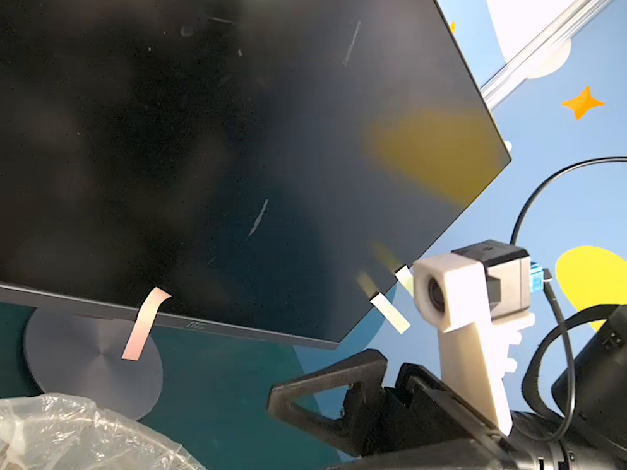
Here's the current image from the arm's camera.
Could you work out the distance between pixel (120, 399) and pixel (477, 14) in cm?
Around 79.0 centimeters.
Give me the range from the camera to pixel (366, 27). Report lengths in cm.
Around 33.6 centimeters.
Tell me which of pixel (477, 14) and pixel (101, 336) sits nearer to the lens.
Pixel (101, 336).
